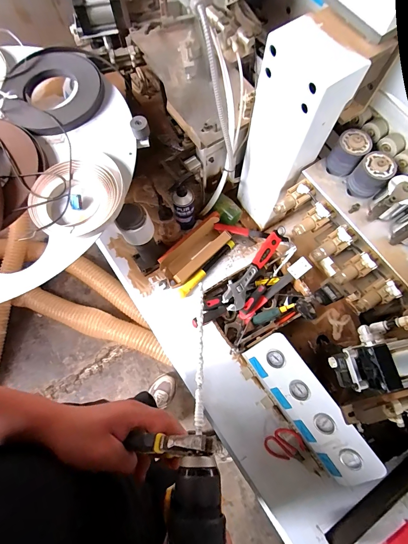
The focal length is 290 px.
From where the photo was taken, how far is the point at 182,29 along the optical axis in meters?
0.788

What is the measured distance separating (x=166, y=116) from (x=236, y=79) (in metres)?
0.456

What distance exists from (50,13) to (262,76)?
39.32 inches

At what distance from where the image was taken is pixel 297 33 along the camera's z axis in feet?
1.579

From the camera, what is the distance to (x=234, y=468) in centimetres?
126.9

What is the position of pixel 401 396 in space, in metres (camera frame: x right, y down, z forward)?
(0.389, 0.245, 0.562)

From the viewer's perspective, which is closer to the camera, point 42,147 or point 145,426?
point 145,426

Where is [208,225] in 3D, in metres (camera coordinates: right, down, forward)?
(0.016, -0.149, 0.919)

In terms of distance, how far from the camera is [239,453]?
0.775 metres

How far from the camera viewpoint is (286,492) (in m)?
0.729

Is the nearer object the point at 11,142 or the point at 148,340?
the point at 11,142

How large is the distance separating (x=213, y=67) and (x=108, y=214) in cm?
36.6

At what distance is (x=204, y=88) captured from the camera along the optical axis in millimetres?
739

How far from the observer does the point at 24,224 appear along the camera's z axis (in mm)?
1445

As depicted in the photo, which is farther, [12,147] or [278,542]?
[278,542]

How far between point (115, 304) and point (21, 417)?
1.098 metres

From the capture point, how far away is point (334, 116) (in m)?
0.557

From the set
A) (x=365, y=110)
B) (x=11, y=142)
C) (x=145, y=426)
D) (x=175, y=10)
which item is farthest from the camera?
(x=175, y=10)

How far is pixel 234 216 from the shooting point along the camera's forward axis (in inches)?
36.02

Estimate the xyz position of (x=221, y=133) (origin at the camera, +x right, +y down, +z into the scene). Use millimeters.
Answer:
(42, -335, 694)

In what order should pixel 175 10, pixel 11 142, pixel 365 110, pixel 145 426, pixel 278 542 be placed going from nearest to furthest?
pixel 145 426
pixel 365 110
pixel 11 142
pixel 175 10
pixel 278 542

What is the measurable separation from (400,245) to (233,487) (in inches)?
47.39

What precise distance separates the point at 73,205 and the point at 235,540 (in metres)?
1.400
